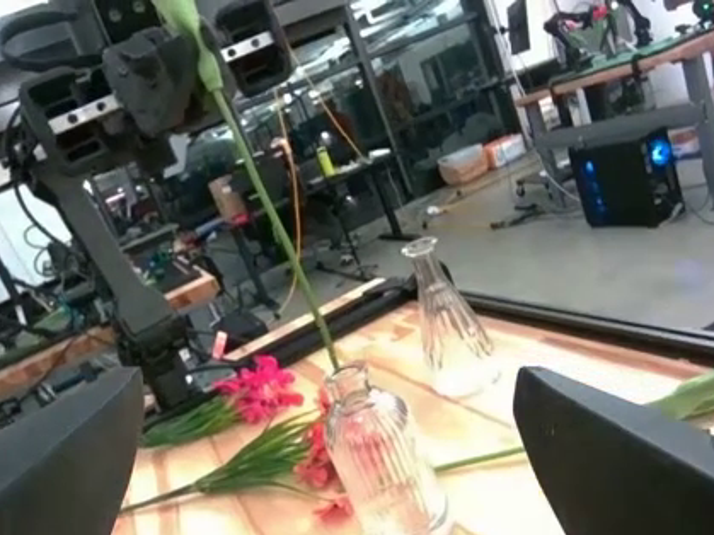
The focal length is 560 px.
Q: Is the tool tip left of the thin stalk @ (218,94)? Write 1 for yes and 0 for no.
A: 0
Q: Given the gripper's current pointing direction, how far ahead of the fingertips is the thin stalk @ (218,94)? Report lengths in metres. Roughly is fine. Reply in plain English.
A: The axial distance from the jaws to the thin stalk @ (218,94) is 0.26 m.
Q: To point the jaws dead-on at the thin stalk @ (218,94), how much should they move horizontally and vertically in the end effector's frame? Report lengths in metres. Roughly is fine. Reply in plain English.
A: The sideways and vertical offset from the gripper's axis to the thin stalk @ (218,94) is 0.05 m to the left and 0.06 m up.
